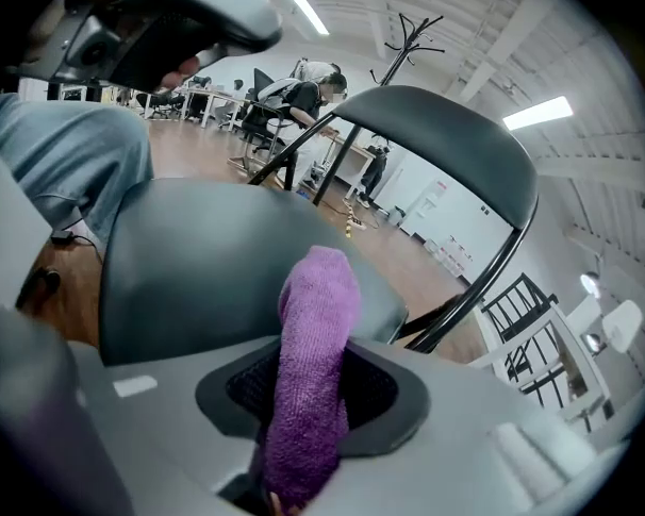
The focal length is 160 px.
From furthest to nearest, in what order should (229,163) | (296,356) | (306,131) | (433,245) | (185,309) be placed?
(433,245), (229,163), (306,131), (185,309), (296,356)

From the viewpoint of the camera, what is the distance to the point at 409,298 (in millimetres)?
1138

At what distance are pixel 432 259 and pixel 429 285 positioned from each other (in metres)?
1.252

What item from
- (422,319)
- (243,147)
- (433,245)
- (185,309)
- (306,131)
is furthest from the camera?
(433,245)

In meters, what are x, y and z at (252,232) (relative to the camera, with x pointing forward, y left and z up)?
(0.202, 0.093, 0.034)

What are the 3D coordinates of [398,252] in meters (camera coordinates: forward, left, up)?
(1.750, -0.872, 0.060)

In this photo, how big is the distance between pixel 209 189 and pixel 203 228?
108 millimetres

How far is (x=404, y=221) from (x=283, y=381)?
3157 millimetres

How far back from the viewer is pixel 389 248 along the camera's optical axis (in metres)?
1.680

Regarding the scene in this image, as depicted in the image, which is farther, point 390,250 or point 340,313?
point 390,250

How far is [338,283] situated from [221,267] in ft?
0.380

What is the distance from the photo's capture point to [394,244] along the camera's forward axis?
1.892m

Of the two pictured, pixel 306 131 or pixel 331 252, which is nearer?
pixel 331 252

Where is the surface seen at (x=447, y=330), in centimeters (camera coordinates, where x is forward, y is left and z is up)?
(15.2, -14.6, -8.4)

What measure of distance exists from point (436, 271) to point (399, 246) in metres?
0.792

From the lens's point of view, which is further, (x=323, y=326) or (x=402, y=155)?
(x=402, y=155)

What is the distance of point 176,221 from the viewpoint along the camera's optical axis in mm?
144

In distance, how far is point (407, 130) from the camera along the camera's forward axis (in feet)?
0.752

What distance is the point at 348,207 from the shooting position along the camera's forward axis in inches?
78.98

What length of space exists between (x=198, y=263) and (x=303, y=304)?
116mm

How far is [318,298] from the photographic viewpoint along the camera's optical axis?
0.095 m

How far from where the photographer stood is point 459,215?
7.851 feet

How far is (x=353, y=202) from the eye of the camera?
2.361 m
